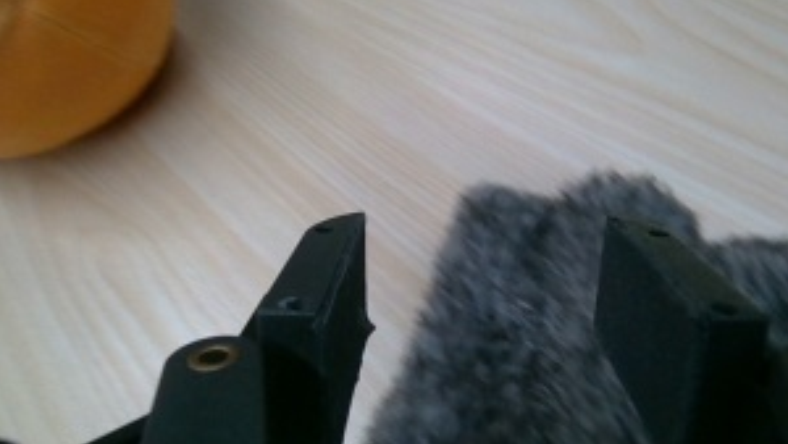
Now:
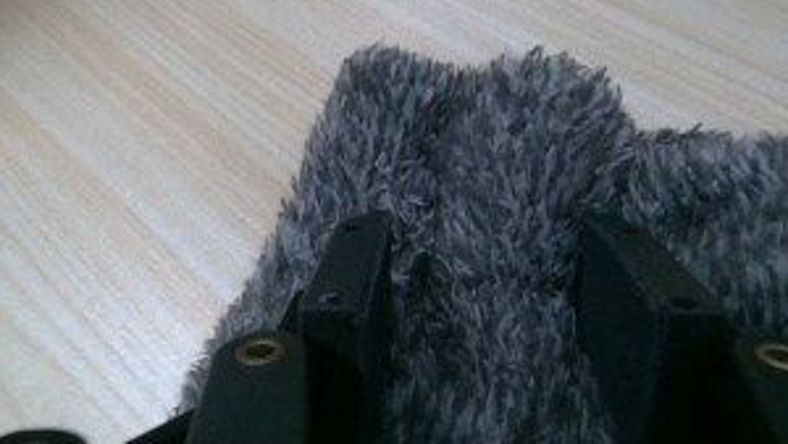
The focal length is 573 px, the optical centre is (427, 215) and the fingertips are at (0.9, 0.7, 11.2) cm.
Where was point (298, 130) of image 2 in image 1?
[435, 234]
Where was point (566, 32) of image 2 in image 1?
[662, 146]
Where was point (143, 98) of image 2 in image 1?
[305, 203]
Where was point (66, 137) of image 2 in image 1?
[248, 236]
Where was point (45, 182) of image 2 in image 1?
[233, 274]
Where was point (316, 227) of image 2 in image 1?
[447, 332]
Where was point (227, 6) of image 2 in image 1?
[370, 123]
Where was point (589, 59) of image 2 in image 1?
[685, 171]
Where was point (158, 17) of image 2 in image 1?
[314, 132]
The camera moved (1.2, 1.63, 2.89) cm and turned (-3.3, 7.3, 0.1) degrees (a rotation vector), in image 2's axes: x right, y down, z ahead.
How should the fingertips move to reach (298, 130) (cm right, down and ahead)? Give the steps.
Match in image 1: (435, 234)
Lens distortion: small
Without the rotation = (435, 234) rotated by (3.3, -7.3, -0.1) degrees = (362, 201)
Disparity in y = 201 - 130 = 71 px
Pixels from centre = 201 - 215 = -14 px
Depth = (focal length · move down - pixels from centre · move ahead) / disparity = (573 · 1.63 - (-14) · 2.89) / 71 = (933.99 - (-40.46)) / 71 = 974.45 / 71 = 13.7 cm
Right of the camera = (x - centre x) · depth / focal length = (298 - 427) · 13.7 / 573 = -3.1 cm
Down from the camera = (y - centre y) · depth / focal length = (130 - 215) · 13.7 / 573 = -2.0 cm
From the fingertips = (right, down, depth) - fingertips = (-3.1, -2.0, 13.7) - (0.9, 0.7, 11.2) = (-4.0, -2.7, 2.5) cm
Is that point where the fingertips would close? no
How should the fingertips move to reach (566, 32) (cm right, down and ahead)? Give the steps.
Match in image 1: (662, 146)
Lens distortion: small
Without the rotation = (662, 146) rotated by (3.3, -7.3, -0.1) degrees = (582, 116)
Disparity in y = 116 - 32 = 84 px
Pixels from centre = 116 - 215 = -99 px
Depth = (focal length · move down - pixels from centre · move ahead) / disparity = (573 · 1.63 - (-99) · 2.89) / 84 = (933.99 - (-286.11)) / 84 = 1220.1 / 84 = 14.5 cm
Right of the camera = (x - centre x) · depth / focal length = (566 - 427) · 14.5 / 573 = 3.5 cm
Down from the camera = (y - centre y) · depth / focal length = (32 - 215) · 14.5 / 573 = -4.6 cm
From the fingertips = (right, down, depth) - fingertips = (3.5, -4.6, 14.5) - (0.9, 0.7, 11.2) = (2.6, -5.3, 3.3) cm
Is that point where the fingertips would close? no
